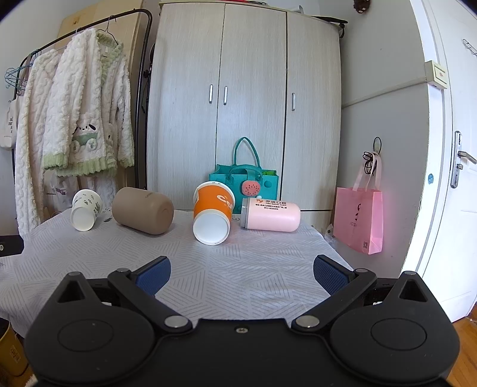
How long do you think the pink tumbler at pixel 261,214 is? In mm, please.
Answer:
112 mm.
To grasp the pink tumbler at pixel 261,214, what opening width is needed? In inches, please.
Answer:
2.2 in.
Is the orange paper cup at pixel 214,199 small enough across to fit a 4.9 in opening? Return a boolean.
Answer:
True
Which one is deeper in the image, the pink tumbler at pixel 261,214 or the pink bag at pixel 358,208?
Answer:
The pink bag.
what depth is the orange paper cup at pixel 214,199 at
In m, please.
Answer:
0.378 m.
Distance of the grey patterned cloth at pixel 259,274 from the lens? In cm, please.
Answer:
27.6 cm.
